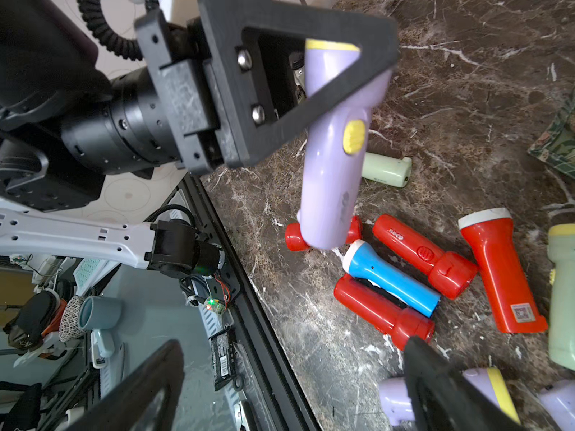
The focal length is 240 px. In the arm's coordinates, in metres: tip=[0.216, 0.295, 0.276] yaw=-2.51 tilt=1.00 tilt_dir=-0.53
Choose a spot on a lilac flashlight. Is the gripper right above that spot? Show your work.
Lilac flashlight: at (333, 156)
Where the gripper would land: (405, 337)
Offset right in the image ≈ 0.016 m, after correcting for the viewing angle (in raw pixels, the point is left of the landing spot)
Offset up in the image ≈ 0.091 m
Image right, in the arm's axes = (cos(yaw), sin(yaw)) = (cos(-2.51), sin(-2.51)) = (-0.807, -0.590)
Image up, in the arm's axes = (-sin(yaw), cos(yaw)) = (0.590, -0.807)
Move = offset right × image right + offset up × image up = 0.016 × (-0.807, -0.590) + 0.091 × (0.590, -0.807) = (0.041, -0.083) m
Target = tip + move = (0.216, 0.295) + (0.041, -0.083) = (0.257, 0.212) m
Distance to move = √(0.041² + (-0.083)²) = 0.093 m
Lined up (within 0.02 m)? 0.093 ≥ 0.02, so no
